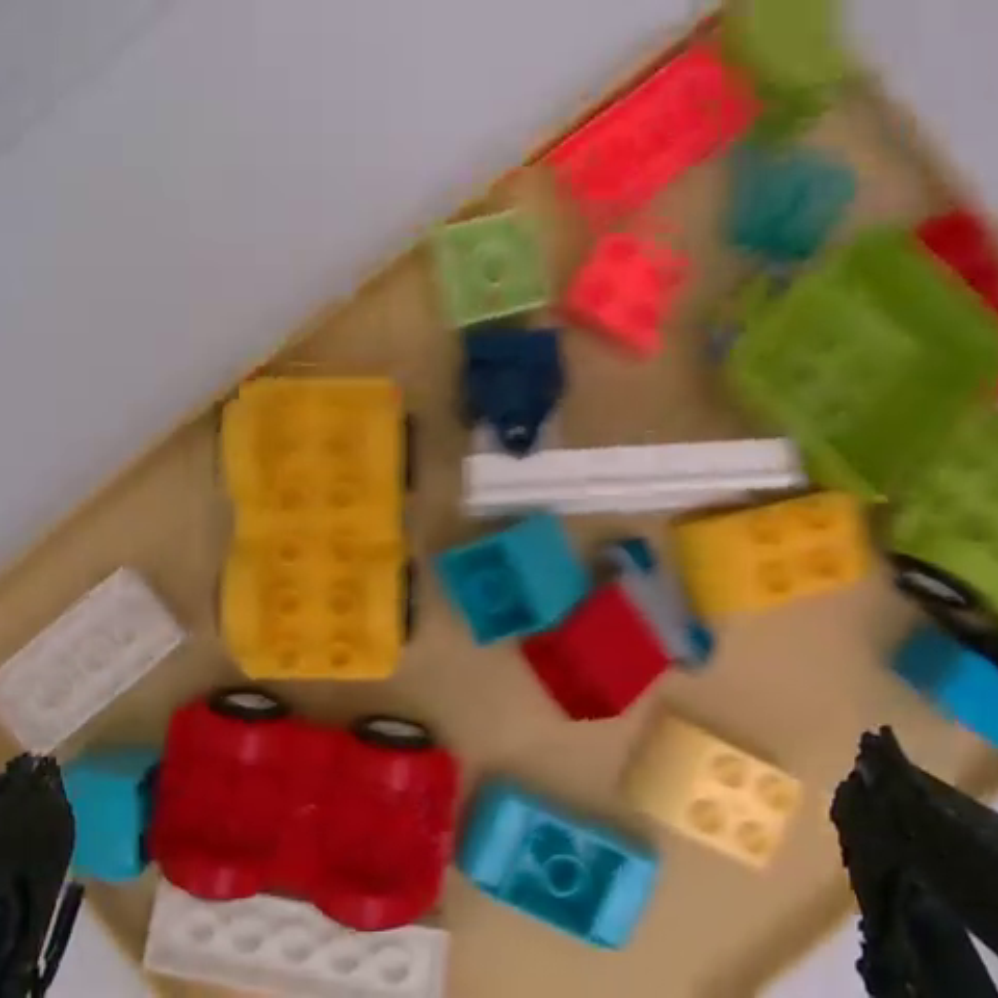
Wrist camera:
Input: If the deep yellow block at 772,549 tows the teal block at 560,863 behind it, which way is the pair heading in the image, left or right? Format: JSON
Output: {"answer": "right"}
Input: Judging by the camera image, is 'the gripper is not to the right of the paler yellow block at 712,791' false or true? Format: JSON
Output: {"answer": "true"}
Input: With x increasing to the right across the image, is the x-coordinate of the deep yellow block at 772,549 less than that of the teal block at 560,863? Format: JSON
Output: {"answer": "no"}
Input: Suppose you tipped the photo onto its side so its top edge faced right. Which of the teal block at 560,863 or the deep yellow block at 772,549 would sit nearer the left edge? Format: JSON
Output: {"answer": "the teal block"}
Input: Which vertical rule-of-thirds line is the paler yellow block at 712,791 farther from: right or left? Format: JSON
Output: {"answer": "left"}
